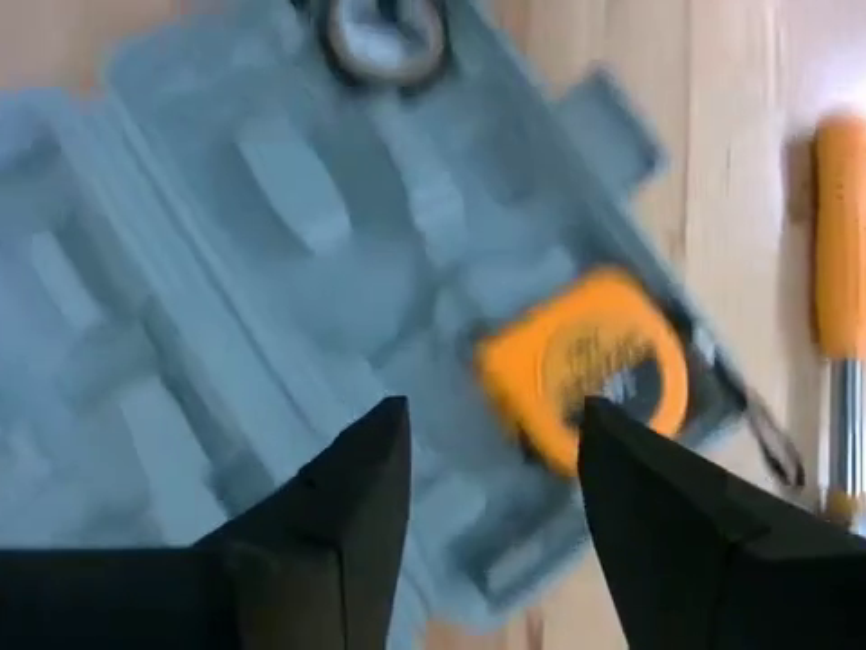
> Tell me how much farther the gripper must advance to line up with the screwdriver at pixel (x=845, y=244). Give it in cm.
12.8 centimetres
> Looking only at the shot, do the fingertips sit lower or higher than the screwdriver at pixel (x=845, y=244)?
lower
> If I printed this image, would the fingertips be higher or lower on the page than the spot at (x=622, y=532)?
higher
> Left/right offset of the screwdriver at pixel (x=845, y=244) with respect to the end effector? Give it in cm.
right by 14.2 centimetres
